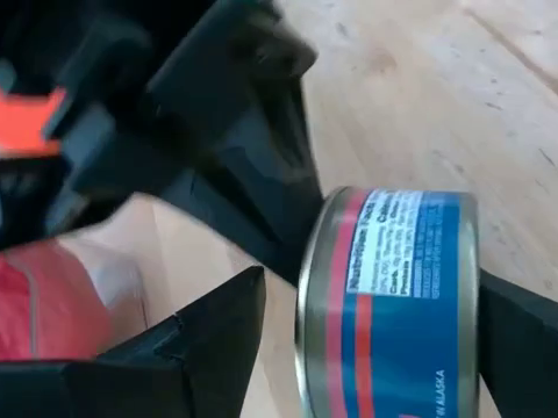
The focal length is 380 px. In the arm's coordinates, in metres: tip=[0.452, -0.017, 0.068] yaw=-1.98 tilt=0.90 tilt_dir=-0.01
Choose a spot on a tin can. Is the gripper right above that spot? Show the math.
Tin can: at (391, 271)
Going straight down, the gripper lands at: (412, 315)
Gap right in the picture: about 0.014 m, ignoring height (the point only appears left of the landing spot because of the viewpoint)
Gap up in the picture: about -0.005 m, ignoring height (the point only appears above the landing spot because of the viewpoint)
Picture right, in the arm's axes = (cos(yaw), sin(yaw)) = (cos(-1.98), sin(-1.98)) = (-0.398, -0.917)
Picture up, in the arm's axes = (-sin(yaw), cos(yaw)) = (0.917, -0.398)
Move = gap right * picture right + gap up * picture up = 0.014 * (-0.398, -0.917) + (-0.005) * (0.917, -0.398) = (-0.010, -0.011) m
New position = tip + move = (0.452, -0.017) + (-0.010, -0.011) = (0.442, -0.028) m
Length of the move = sqrt((-0.010)^2 + (-0.011)^2) = 0.015 m
Lined up (within 0.02 m)? 0.015 < 0.02, so yes
